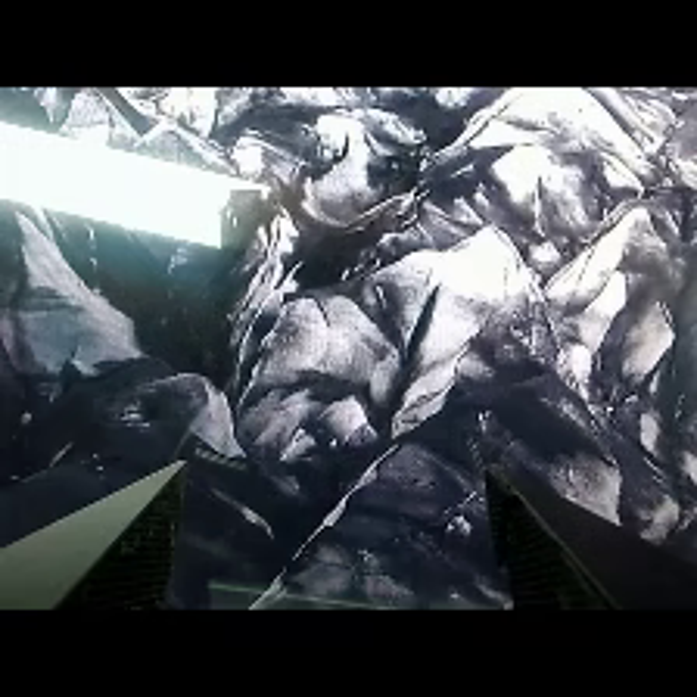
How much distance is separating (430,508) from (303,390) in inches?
3.32

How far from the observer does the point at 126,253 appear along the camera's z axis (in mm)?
307

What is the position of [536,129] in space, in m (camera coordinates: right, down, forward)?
(0.082, -0.090, 0.291)

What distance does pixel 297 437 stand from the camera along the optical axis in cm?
33.7

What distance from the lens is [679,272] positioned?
1.022ft

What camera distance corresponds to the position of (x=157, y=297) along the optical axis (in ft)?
1.029

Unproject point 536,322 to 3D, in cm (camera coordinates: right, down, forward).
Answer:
(9.0, -1.7, 31.9)

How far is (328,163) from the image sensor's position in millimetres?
295

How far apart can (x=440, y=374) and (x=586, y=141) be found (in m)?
0.111

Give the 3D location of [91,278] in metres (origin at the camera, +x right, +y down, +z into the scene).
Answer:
(-0.097, -0.034, 0.310)

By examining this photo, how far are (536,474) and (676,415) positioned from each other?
0.219ft

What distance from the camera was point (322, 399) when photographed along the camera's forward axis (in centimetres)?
33.1

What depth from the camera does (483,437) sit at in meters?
0.338

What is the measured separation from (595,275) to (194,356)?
173mm

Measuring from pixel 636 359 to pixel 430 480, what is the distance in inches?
4.13

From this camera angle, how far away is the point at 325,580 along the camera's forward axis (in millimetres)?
364

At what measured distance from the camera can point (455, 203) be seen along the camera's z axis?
301 millimetres

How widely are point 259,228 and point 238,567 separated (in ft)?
0.543
